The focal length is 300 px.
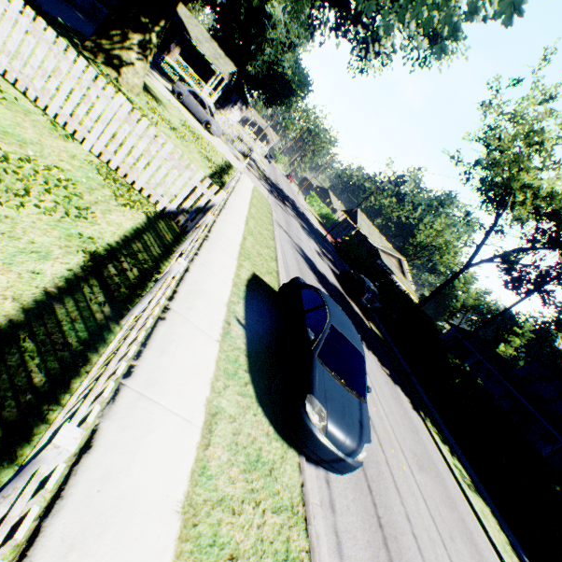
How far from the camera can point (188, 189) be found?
284 inches

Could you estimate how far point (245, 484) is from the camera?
3786mm

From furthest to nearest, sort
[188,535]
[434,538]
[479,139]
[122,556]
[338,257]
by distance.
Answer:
[338,257] > [479,139] > [434,538] > [188,535] > [122,556]

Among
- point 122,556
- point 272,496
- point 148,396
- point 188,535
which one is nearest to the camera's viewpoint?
point 122,556

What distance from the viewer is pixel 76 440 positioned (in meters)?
1.62

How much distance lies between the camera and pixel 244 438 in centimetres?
431

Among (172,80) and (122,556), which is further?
(172,80)

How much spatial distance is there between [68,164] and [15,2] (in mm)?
3181

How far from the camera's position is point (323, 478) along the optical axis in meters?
5.28

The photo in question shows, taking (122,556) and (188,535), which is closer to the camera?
(122,556)

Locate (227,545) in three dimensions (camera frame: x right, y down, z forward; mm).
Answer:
(-558, 2727, 3116)

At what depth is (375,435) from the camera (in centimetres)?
824

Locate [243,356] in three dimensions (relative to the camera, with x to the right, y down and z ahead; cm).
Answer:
(-73, 143, 572)

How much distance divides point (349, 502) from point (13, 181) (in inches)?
297

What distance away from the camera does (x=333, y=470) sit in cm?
505

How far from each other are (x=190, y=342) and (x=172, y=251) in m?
2.59

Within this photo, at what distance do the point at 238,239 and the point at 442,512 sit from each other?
986 cm

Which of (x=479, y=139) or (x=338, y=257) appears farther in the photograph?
(x=338, y=257)

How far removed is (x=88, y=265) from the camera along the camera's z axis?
172 inches

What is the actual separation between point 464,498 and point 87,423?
1312 cm

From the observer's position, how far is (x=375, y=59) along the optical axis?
86.7 feet

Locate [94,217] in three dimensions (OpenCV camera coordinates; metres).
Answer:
(-3.36, -1.14, 5.28)

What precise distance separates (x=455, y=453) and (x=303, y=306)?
11515 millimetres
